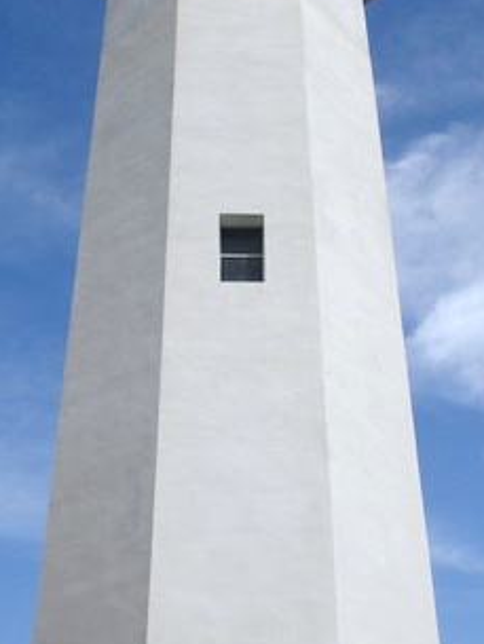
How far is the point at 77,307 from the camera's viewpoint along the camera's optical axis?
11639mm

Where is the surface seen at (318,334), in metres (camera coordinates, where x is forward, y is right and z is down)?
(10.39, 0.82, 0.14)

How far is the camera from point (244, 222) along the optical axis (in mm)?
11431

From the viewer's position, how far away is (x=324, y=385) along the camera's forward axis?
32.9 ft

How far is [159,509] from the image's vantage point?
9.31 m

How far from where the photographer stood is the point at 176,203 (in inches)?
448

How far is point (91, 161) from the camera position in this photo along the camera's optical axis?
42.6ft

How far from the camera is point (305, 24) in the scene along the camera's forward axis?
43.0 ft

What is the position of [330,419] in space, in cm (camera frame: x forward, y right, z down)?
(986, 91, 100)

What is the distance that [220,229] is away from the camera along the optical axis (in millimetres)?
11388

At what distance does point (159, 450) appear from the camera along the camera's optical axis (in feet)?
31.7
